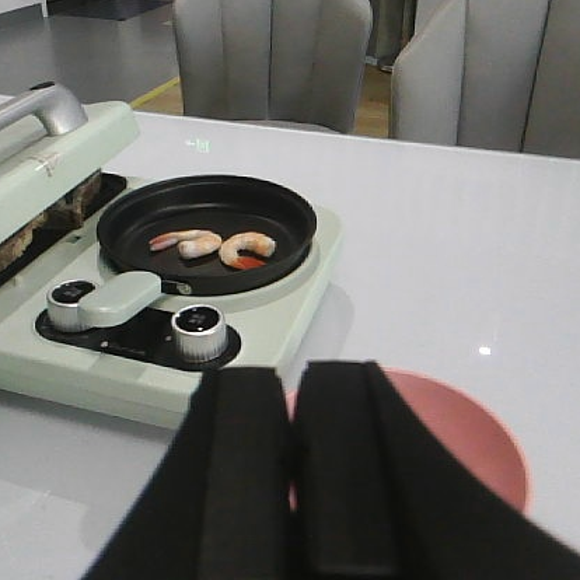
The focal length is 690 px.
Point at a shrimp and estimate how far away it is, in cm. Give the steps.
Pixel: (255, 243)
Endpoints: (219, 254), (274, 246)
Size in the image = sqrt((274 - 219)**2 + (254 - 246)**2) = 56 px
Physical size ~ 4.1 cm
Depth = focal length * physical size / size in the image = 690 * 4.1 / 56 = 50.5 cm
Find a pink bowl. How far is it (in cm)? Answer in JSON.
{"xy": [470, 432], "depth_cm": 35.5}
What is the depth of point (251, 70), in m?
1.79
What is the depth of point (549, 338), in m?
0.53
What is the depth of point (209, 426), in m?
0.09
